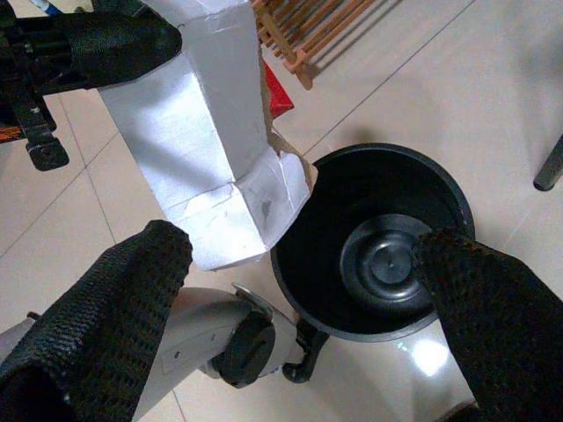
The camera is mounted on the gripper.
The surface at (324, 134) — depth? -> 0.826 m
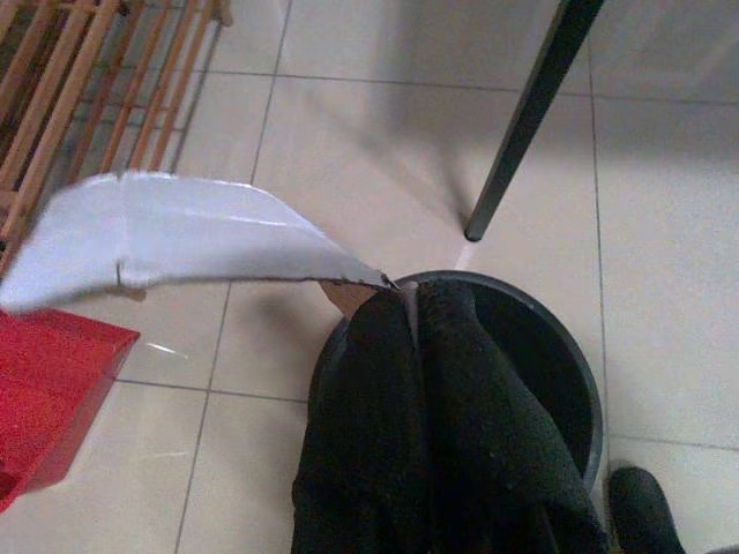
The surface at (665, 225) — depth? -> 0.734 m
